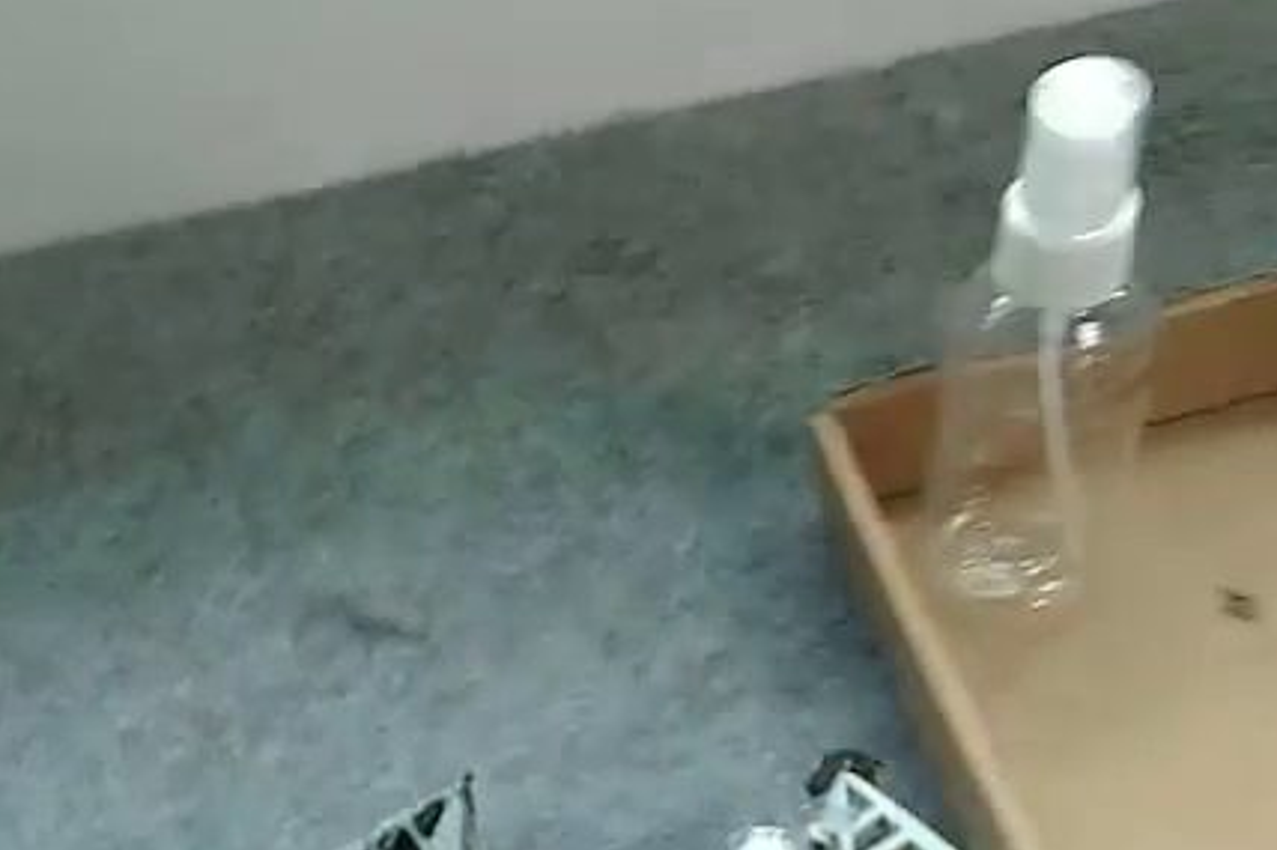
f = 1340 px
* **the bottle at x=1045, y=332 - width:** 3.9 cm
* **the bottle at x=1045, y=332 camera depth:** 25.3 cm
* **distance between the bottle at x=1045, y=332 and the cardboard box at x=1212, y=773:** 11.1 cm
